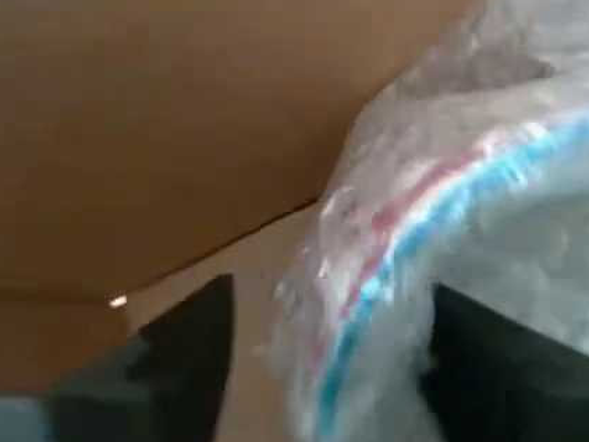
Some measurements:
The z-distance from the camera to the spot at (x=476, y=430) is 75 mm.
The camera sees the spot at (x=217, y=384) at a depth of 88 mm.
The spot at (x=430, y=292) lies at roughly 93 mm from the camera.
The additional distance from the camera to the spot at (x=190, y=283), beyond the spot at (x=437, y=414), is 140 mm.
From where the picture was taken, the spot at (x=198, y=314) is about 79 mm away.
